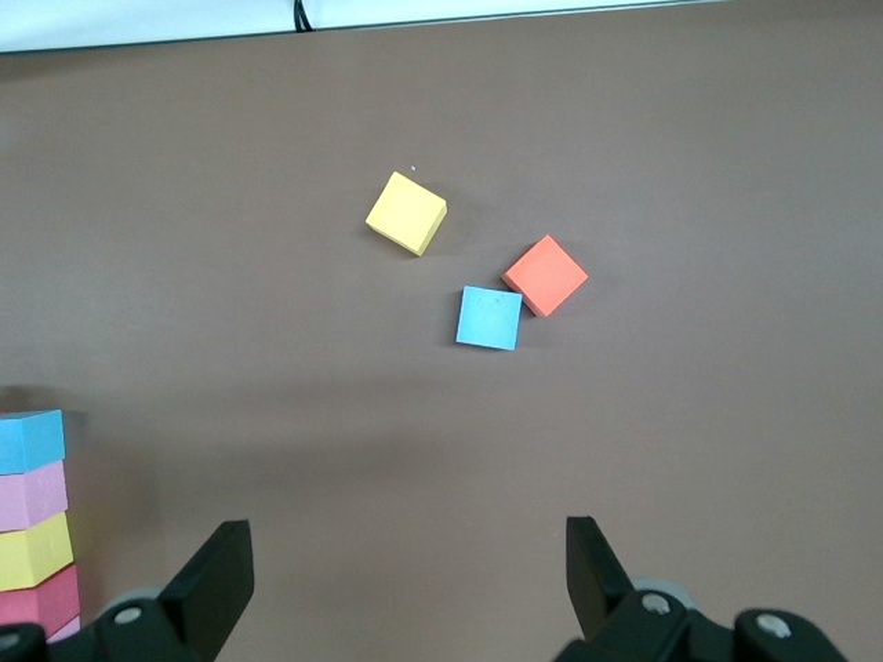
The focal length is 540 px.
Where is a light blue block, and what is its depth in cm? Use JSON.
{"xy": [489, 311], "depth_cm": 55.1}
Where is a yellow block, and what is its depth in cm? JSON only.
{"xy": [406, 214], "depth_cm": 54.6}
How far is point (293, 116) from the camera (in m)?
0.605
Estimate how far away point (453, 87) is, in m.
0.599
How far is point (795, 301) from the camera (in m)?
0.599
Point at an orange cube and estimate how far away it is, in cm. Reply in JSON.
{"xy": [547, 275], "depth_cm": 54.7}
